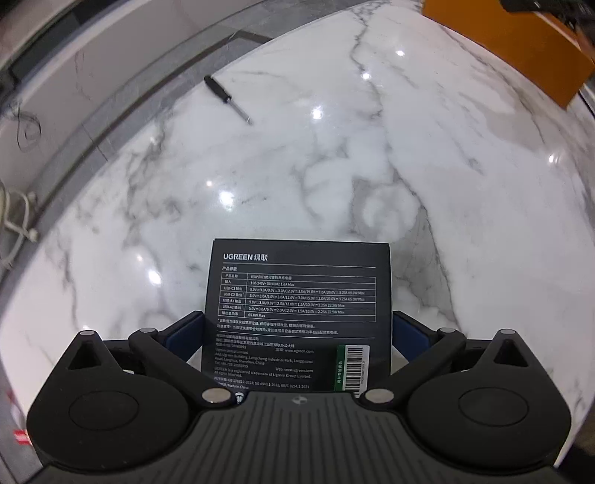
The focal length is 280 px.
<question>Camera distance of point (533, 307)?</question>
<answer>About 182 millimetres</answer>
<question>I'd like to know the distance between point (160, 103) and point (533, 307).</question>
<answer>About 1132 millimetres</answer>
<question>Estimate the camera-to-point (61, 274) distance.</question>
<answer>About 210 millimetres</answer>
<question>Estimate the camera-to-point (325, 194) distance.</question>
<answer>About 221 millimetres</answer>
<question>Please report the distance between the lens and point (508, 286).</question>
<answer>About 190 millimetres</answer>
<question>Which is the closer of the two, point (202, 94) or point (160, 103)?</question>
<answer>Point (202, 94)</answer>
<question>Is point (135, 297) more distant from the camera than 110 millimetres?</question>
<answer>Yes</answer>
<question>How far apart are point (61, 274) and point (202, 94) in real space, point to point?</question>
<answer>About 250 millimetres</answer>
